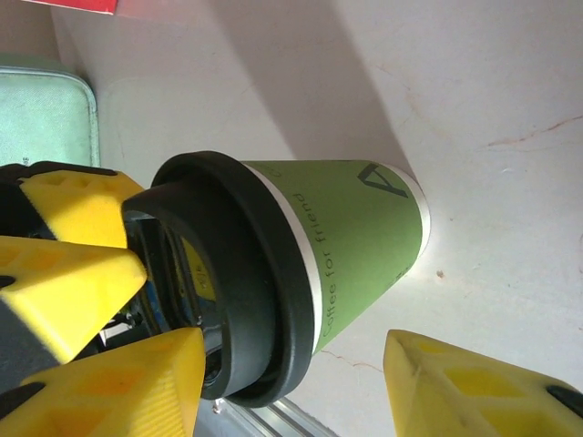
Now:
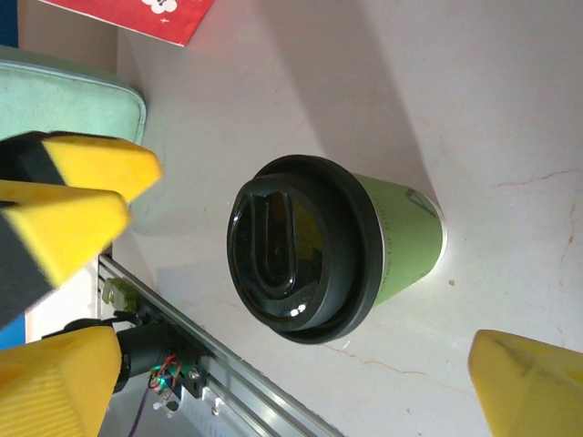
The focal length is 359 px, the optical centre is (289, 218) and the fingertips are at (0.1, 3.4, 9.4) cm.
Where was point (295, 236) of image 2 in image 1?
[189, 274]
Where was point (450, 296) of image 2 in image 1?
[440, 290]
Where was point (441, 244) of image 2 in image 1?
[420, 229]
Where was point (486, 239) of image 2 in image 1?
[478, 218]
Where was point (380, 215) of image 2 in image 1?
[307, 224]
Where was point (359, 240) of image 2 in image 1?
[272, 274]
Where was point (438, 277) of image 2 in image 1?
[424, 268]
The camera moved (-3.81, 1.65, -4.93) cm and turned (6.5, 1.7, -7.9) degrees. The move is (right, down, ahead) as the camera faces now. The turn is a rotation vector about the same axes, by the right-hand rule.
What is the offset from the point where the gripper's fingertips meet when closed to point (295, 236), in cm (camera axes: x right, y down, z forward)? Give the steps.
Same point in image 1: (189, 274)
Lens distortion: small
Without the rotation = (189, 274) rotated by (-6.5, -1.7, 7.9) degrees = (165, 302)
Disparity in x = 165 - 295 = -130 px
Pixels from centre = 165 - 289 = -124 px
Depth = (focal length * move right - pixels from centre * move ahead) / disparity = (359 * (-3.81) - (-124) * (-4.93)) / (-130) = (-1367.79 - 611.32) / (-130) = -1979.11 / (-130) = 15.2 cm
Right of the camera = (x - centre x) * depth / focal length = (295 - 289) * 15.2 / 359 = 0.3 cm
Down from the camera = (y - centre y) * depth / focal length = (236 - 218) * 15.2 / 359 = 0.8 cm
From the fingertips = (right, down, depth) - fingertips = (0.3, 0.8, 15.2) - (0.1, 3.4, 9.4) = (0.2, -2.6, 5.8) cm
Between the fingers? no
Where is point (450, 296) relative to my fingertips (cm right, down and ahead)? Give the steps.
Same point in image 1: (440, 290)
Lens distortion: small
Without the rotation = (440, 290) rotated by (-6.5, -1.7, 7.9) degrees = (418, 352)
Disparity in y = 352 - 296 = 56 px
Pixels from centre = 352 - 218 = 134 px
Depth = (focal length * move down - pixels from centre * move ahead) / disparity = (359 * 1.65 - 134 * (-4.93)) / 56 = (592.35 - (-660.62)) / 56 = 1252.97 / 56 = 22.4 cm
Right of the camera = (x - centre x) * depth / focal length = (450 - 289) * 22.4 / 359 = 10.0 cm
Down from the camera = (y - centre y) * depth / focal length = (296 - 218) * 22.4 / 359 = 4.9 cm
From the fingertips = (right, down, depth) - fingertips = (10.0, 4.9, 22.4) - (0.1, 3.4, 9.4) = (9.9, 1.5, 13.0) cm
Between the fingers? no
